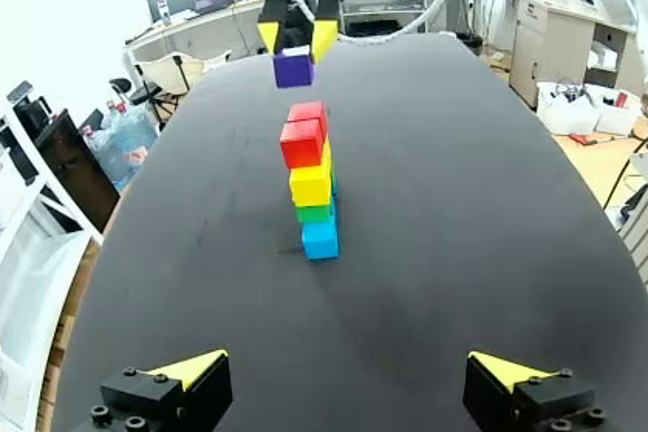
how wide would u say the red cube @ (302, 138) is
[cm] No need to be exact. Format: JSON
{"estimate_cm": 3}
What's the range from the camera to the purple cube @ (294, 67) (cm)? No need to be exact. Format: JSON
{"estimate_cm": 25}
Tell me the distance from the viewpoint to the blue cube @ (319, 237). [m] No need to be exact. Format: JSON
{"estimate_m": 0.30}
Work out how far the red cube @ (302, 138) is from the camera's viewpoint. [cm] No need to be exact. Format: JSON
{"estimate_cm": 25}
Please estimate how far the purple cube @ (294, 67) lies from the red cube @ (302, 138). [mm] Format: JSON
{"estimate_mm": 66}
